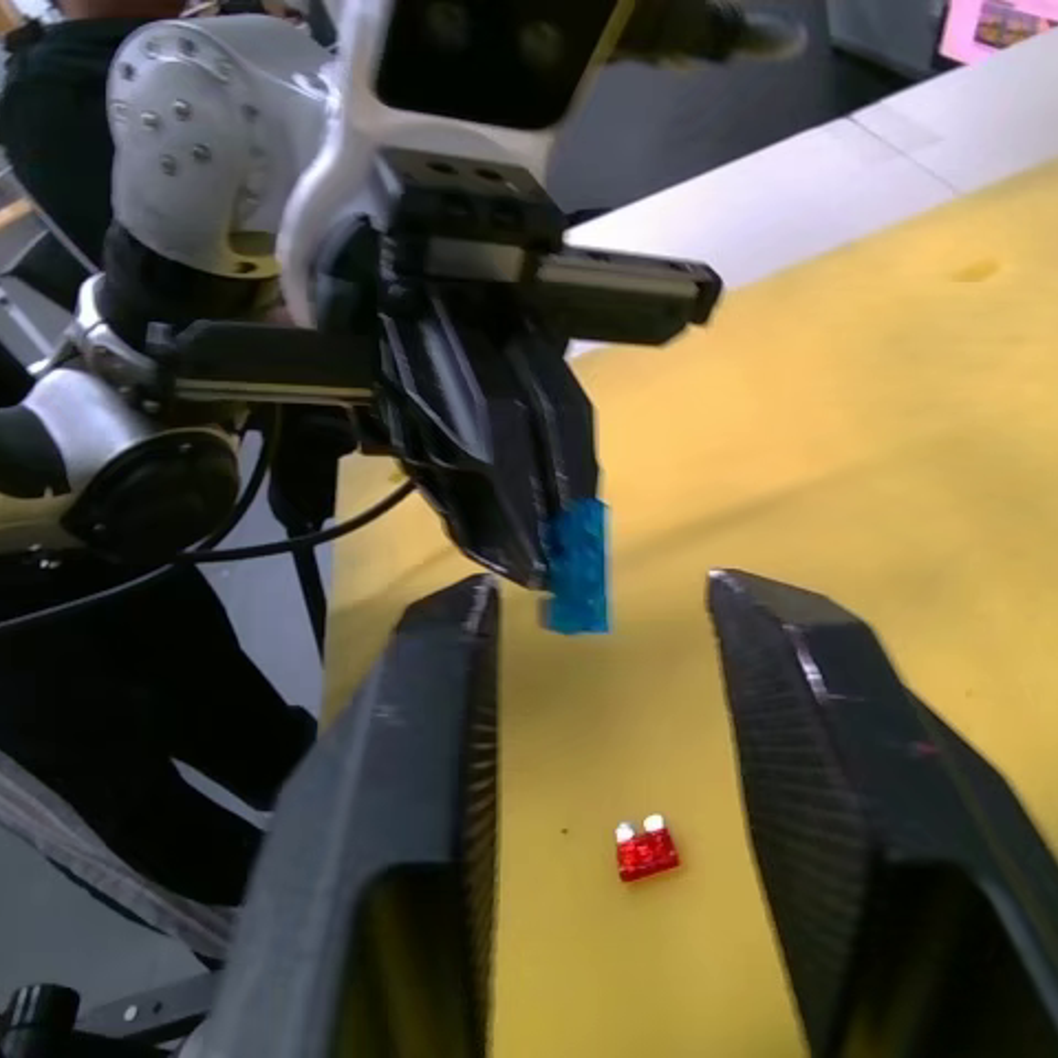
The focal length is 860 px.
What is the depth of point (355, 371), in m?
0.178
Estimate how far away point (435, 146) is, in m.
0.170
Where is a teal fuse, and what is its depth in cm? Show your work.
Position in the image: (574, 565)
Edge pixels: (577, 499), (577, 633)
Apparent size = 633 - 499 = 134 px
Physical size ≈ 2.0 cm
Distance from the camera = focal length · physical size / apparent size = 860 · 2.0 / 134 = 12.8 cm
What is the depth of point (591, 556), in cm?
12.7
